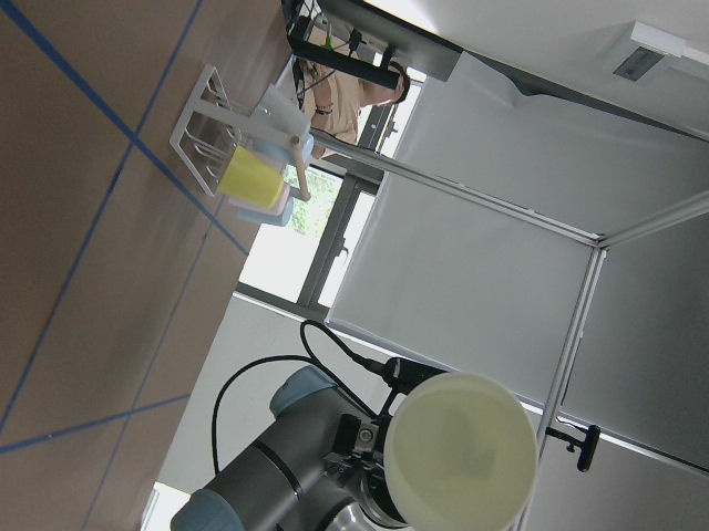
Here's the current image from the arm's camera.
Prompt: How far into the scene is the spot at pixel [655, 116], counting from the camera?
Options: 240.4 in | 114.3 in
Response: 114.3 in

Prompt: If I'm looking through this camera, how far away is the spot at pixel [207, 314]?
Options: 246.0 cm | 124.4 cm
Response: 124.4 cm

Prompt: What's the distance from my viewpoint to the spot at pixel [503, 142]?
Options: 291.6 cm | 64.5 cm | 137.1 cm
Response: 291.6 cm

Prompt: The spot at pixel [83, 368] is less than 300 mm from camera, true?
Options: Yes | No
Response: No

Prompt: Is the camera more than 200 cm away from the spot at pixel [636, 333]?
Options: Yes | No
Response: Yes

